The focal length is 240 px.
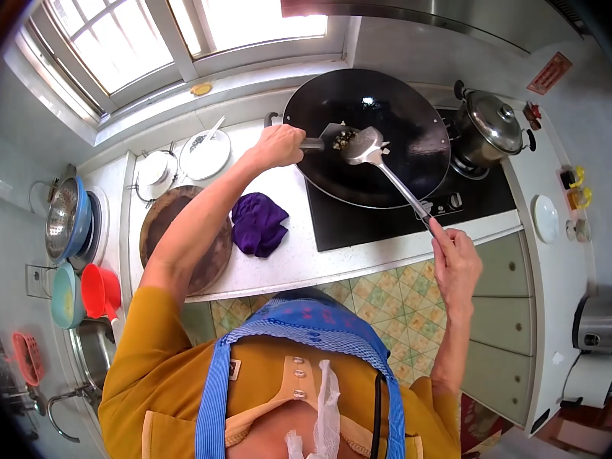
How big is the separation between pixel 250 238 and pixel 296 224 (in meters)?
0.13

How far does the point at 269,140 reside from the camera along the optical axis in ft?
1.07

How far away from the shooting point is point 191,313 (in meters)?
1.02

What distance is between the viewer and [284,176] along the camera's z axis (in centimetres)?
73.2

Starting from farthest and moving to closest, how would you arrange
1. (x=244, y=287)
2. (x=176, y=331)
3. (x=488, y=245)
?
(x=488, y=245)
(x=244, y=287)
(x=176, y=331)

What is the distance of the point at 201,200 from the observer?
289mm

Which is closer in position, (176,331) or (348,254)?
(176,331)

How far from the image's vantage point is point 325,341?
0.842 feet

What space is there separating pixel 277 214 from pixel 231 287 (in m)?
0.24

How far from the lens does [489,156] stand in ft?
1.94

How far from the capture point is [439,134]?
0.53 m

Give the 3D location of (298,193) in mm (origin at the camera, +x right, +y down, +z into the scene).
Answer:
(-23, -104, 676)

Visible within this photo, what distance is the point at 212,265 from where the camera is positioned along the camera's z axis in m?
0.60

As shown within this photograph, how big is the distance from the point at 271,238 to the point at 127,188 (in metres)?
0.60

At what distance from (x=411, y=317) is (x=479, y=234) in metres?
0.84

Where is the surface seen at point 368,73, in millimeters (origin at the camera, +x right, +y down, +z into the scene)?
(175, -460, 565)

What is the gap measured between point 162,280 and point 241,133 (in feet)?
1.87

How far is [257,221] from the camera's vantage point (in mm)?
624

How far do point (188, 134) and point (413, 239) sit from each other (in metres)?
0.80

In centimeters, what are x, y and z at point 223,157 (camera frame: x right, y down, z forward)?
(-24.9, -21.4, 64.8)

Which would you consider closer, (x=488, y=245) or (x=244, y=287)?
(x=244, y=287)

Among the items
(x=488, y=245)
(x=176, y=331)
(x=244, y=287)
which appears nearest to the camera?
(x=176, y=331)
